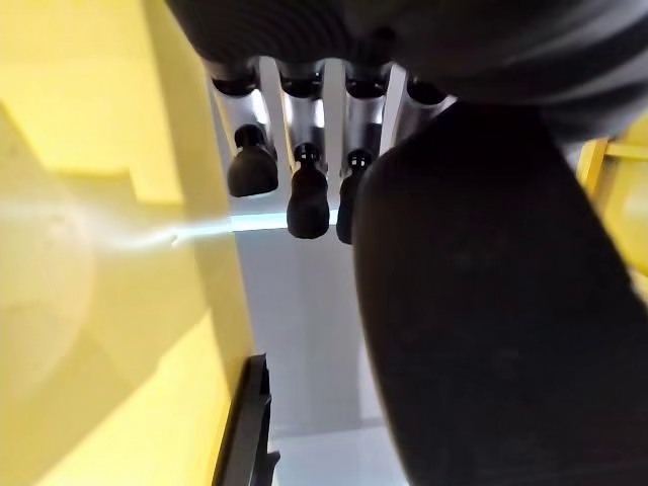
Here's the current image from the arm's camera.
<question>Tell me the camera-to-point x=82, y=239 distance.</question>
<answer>0.150 m</answer>
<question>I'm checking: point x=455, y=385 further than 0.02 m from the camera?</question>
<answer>yes</answer>
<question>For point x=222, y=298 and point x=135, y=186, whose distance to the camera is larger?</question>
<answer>point x=222, y=298</answer>
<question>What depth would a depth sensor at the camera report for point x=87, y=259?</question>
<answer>0.153 m</answer>
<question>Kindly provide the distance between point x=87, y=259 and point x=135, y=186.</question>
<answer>0.065 m</answer>
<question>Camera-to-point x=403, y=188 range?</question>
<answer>0.058 m</answer>
